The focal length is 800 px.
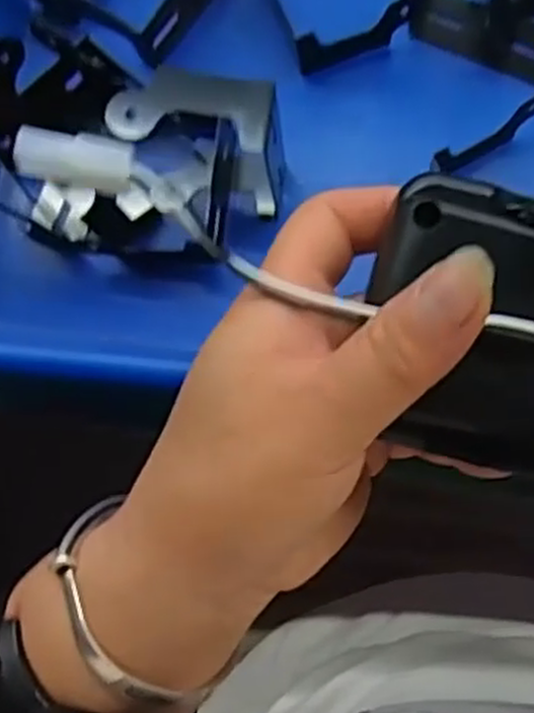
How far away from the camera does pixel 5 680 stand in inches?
8.57

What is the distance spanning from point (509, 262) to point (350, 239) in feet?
0.162

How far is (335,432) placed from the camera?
18.8 centimetres

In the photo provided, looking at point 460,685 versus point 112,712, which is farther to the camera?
point 460,685

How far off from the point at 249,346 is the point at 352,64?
0.648 feet

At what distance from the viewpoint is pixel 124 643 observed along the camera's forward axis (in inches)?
8.29

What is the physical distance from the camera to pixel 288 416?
18.6cm

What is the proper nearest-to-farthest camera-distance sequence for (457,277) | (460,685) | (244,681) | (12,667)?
(457,277), (12,667), (460,685), (244,681)

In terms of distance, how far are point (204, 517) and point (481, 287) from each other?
84 millimetres

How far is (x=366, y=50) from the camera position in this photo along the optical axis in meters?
0.340

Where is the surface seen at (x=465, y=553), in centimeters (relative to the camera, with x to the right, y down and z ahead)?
(13.3, 13.1, 51.3)

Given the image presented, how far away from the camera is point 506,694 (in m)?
0.296

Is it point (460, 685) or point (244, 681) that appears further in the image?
point (244, 681)

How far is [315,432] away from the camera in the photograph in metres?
0.187

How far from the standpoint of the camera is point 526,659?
0.330 m

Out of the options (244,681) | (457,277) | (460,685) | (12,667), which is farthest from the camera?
(244,681)

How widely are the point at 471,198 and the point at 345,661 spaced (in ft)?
0.739

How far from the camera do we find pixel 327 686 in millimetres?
324

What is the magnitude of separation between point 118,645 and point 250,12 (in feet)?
0.874

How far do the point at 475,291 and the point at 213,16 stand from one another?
236mm

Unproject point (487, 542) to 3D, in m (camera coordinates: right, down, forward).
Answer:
(0.146, 0.123, 0.508)

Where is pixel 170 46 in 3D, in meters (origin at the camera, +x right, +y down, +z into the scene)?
(-0.038, -0.128, 0.352)

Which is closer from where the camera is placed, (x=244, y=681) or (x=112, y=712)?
(x=112, y=712)
